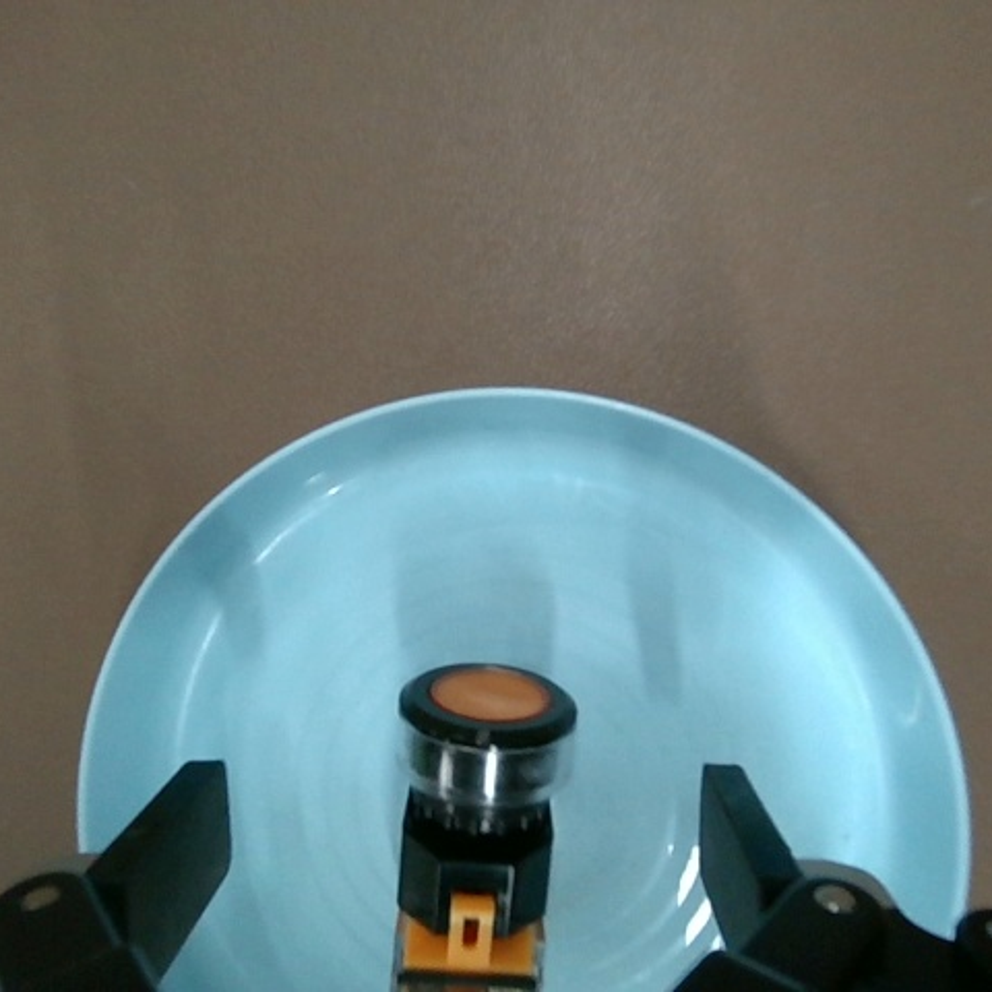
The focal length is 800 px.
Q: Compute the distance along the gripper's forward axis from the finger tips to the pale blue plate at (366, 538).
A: 1.9 cm
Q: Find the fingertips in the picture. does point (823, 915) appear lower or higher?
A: lower
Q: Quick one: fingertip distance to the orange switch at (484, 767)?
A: 2.5 cm
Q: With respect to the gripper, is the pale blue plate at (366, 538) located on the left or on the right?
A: left
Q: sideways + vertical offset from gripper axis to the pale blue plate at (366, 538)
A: left 2.3 cm / up 5.3 cm
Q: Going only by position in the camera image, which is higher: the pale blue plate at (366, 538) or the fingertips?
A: the pale blue plate at (366, 538)
